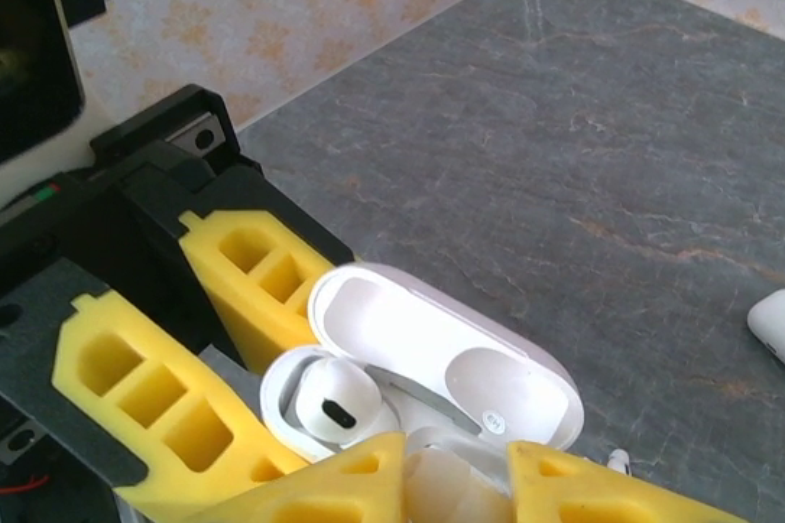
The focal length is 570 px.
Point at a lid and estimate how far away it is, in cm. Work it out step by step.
Position in the image: (378, 315)
Edge pixels: (316, 282), (579, 431)
Span in the image = sqrt((579 - 316)^2 + (431 - 282)^2) = 302 px
Physical span: about 6.0 cm
Distance = focal length * physical span / span in the image = 570 * 6.0 / 302 = 11.3 cm
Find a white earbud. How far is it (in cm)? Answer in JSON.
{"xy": [461, 517], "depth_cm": 8.4}
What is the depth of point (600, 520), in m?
0.071
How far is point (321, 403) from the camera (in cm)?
10.5
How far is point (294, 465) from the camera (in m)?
0.109
